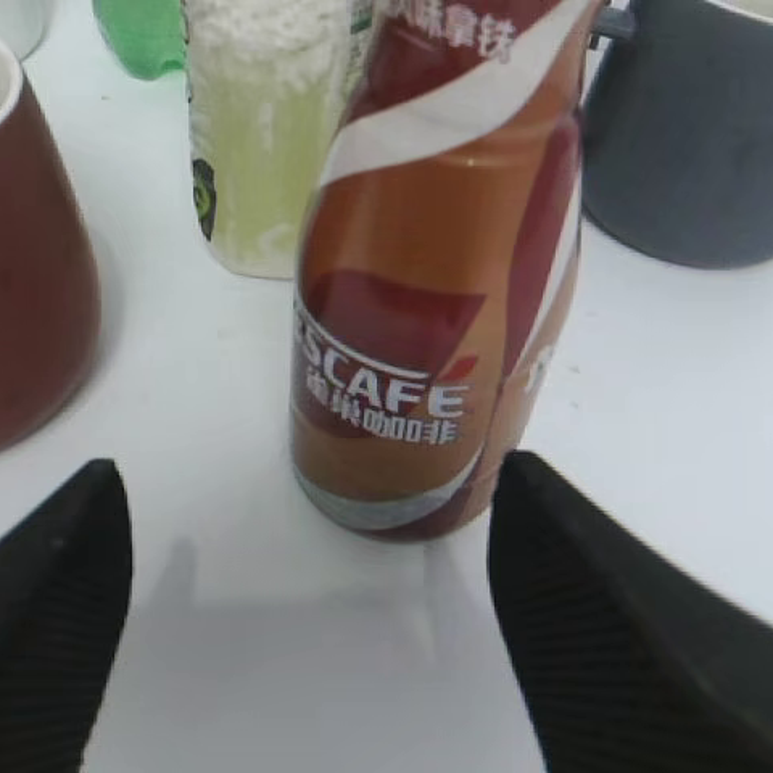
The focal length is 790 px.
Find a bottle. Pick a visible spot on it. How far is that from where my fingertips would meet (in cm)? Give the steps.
Where the fingertips would meet: pixel (316, 522), depth ≈ 12.1 cm
Bottle: pixel (440, 256), depth ≈ 12.8 cm
Forward = object depth − fingertip depth = 12.8 − 12.1 = 0.7 cm
Right of the fingertips ≈ 2.0 cm
Down from the fingertips ≈ -4.2 cm
Total distance = √(forward² + right² + down²) = √(0.7² + 2.0² + (-4.2)²) = 4.7 cm
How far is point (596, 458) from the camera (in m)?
0.21
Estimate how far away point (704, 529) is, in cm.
19.8
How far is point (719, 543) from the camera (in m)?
0.20
